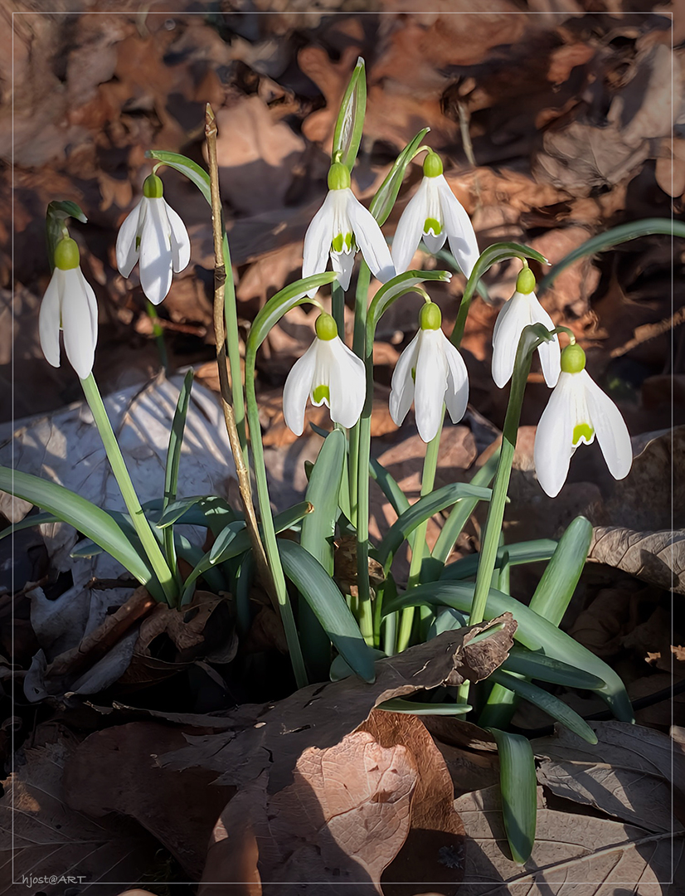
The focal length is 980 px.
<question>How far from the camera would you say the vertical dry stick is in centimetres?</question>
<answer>22.4 centimetres</answer>
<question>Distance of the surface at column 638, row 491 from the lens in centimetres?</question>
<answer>34.7 centimetres</answer>
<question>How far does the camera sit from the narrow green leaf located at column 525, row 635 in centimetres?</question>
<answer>25.8 centimetres</answer>
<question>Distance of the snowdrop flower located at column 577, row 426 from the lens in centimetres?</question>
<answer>21.1 centimetres</answer>
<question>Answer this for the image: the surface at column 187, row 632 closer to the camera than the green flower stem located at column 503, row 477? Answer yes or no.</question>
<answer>no</answer>
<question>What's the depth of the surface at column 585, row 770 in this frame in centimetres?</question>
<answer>24.9 centimetres</answer>
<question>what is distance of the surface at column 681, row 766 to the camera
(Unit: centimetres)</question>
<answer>24.7 centimetres</answer>
